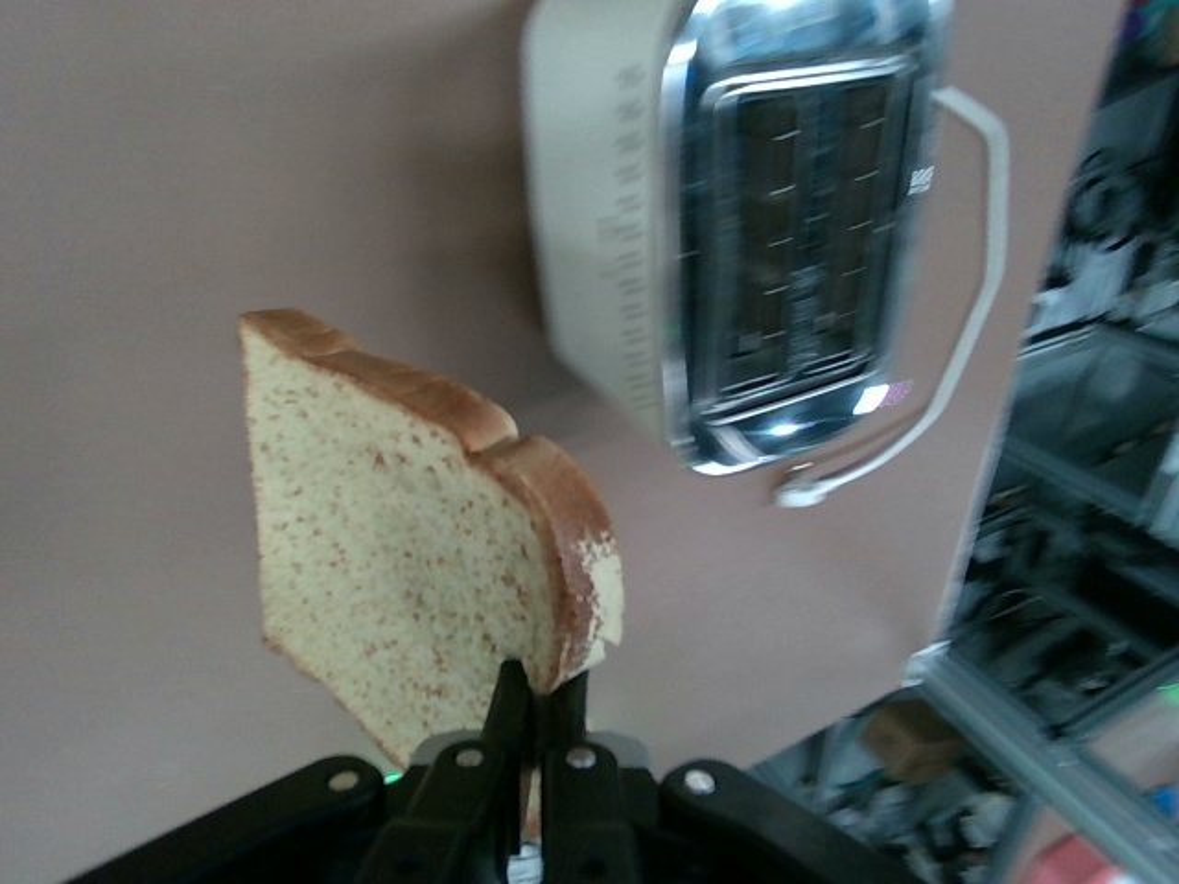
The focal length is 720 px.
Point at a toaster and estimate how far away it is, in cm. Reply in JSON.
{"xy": [730, 174], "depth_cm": 30.5}
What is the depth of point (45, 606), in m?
0.433
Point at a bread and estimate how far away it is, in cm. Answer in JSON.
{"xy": [435, 544], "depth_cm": 15.9}
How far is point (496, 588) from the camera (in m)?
0.147
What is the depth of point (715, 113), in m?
0.288
